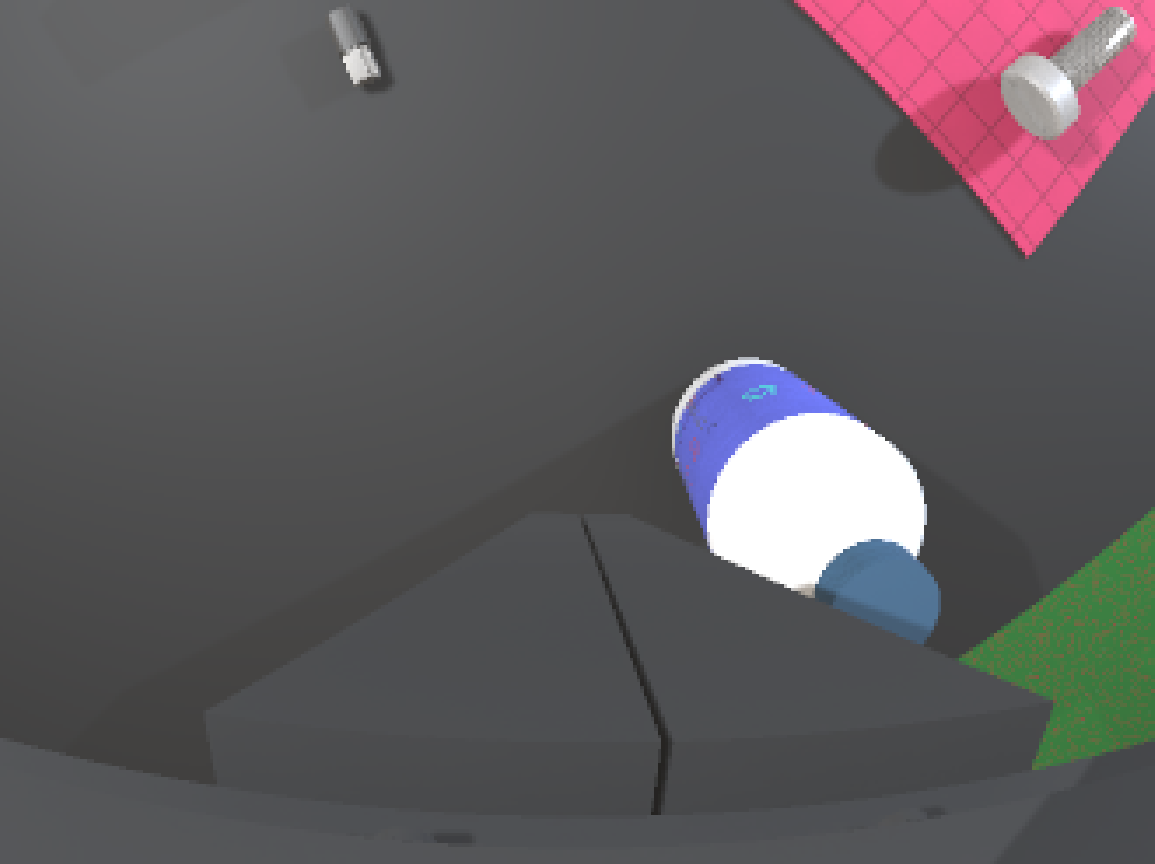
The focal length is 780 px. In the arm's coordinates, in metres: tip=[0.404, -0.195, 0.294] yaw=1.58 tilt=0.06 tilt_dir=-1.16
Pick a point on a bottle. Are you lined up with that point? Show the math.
Bottle: at (806, 494)
Where the gripper would land: (580, 353)
Offset right in the image ≈ 0.063 m
Offset up in the image ≈ -0.015 m
Image right, in the arm's axes = (cos(yaw), sin(yaw)) = (cos(1.58), sin(1.58)) = (-0.009, 1.000)
Image up, in the arm's axes = (-sin(yaw), cos(yaw)) = (-1.000, -0.009)
Move = offset right * image right + offset up * image up = 0.063 * (-0.009, 1.000) + (-0.015) * (-1.000, -0.009) = (0.014, 0.063) m
Target = tip + move = (0.404, -0.195) + (0.014, 0.063) = (0.418, -0.132) m
Length of the move = sqrt(0.014^2 + 0.063^2) = 0.065 m
Lined up (within 0.02 m)? 0.065 >= 0.02, so no
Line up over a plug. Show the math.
Plug: at (351, 47)
Where the gripper would land: (580, 353)
Offset right in the image ≈ -0.100 m
Offset up in the image ≈ 0.131 m
Image right, in the arm's axes = (cos(yaw), sin(yaw)) = (cos(1.58), sin(1.58)) = (-0.009, 1.000)
Image up, in the arm's axes = (-sin(yaw), cos(yaw)) = (-1.000, -0.009)
Move = offset right * image right + offset up * image up = -0.100 * (-0.009, 1.000) + 0.131 * (-1.000, -0.009) = (-0.130, -0.101) m
Target = tip + move = (0.404, -0.195) + (-0.130, -0.101) = (0.274, -0.296) m
Length of the move = sqrt((-0.130)^2 + (-0.101)^2) = 0.165 m
Lined up already (within 0.02 m)? 0.165 >= 0.02, so no
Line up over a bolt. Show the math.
Bolt: at (1051, 89)
Where the gripper would land: (580, 353)
Offset right in the image ≈ 0.198 m
Offset up in the image ≈ 0.128 m
Image right, in the arm's axes = (cos(yaw), sin(yaw)) = (cos(1.58), sin(1.58)) = (-0.009, 1.000)
Image up, in the arm's axes = (-sin(yaw), cos(yaw)) = (-1.000, -0.009)
Move = offset right * image right + offset up * image up = 0.198 * (-0.009, 1.000) + 0.128 * (-1.000, -0.009) = (-0.130, 0.197) m
Target = tip + move = (0.404, -0.195) + (-0.130, 0.197) = (0.274, 0.002) m
Length of the move = sqrt((-0.130)^2 + 0.197^2) = 0.236 m
Lined up already (within 0.02 m)? 0.236 >= 0.02, so no
